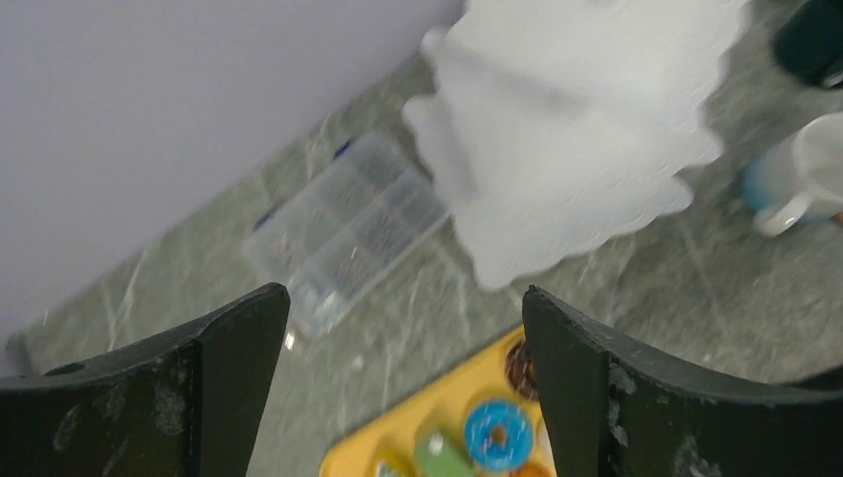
Does the chocolate donut near x=516, y=362 lie to the right of the gripper in the frame? (yes/no)

Yes.

the spot where the blue donut near x=496, y=417 is: what camera-relative move (left/right, up/down, forward/back) gets the chocolate donut near x=516, y=362 there? Report lengths in centimetres. No need to be exact. Count right and up and forward as positive.

[-2, -5, -3]

